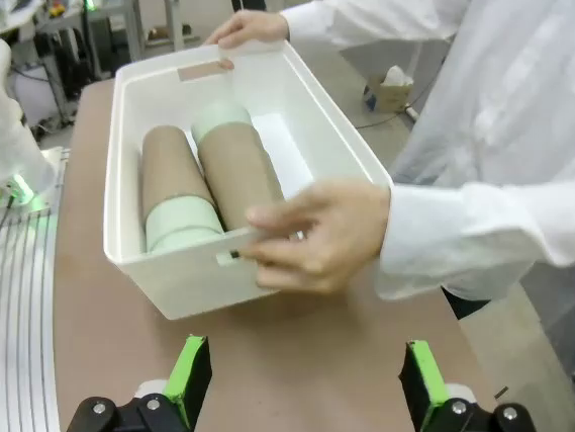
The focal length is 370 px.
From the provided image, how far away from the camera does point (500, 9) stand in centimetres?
39.9

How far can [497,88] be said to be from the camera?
45.6 cm

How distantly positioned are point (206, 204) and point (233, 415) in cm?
26.6

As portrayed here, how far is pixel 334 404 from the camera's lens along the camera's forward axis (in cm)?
42.3

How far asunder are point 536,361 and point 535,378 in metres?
0.09

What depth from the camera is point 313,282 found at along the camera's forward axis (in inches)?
11.72

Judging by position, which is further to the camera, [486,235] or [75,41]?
[75,41]

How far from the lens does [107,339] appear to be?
455 millimetres

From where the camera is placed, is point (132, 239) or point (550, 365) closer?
point (132, 239)

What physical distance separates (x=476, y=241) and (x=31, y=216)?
92.9 centimetres

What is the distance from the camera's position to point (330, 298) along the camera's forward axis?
0.52m

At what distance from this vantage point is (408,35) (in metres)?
0.55

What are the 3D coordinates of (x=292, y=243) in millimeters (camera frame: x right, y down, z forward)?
(4, 22, 295)

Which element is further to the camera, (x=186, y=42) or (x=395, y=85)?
(x=186, y=42)

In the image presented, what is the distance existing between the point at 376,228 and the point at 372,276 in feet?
0.92

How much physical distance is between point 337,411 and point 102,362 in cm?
33.0

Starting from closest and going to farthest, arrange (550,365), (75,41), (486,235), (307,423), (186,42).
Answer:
(486,235) < (307,423) < (550,365) < (75,41) < (186,42)

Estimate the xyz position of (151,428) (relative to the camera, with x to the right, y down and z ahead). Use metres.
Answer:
(-0.037, 0.057, 0.082)

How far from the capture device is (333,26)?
541mm

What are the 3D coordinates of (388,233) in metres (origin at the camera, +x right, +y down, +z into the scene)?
(0.083, 0.014, 0.289)

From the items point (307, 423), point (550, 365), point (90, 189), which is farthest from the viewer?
point (550, 365)

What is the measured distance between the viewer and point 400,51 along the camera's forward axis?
2635 millimetres

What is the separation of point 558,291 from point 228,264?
2072 mm
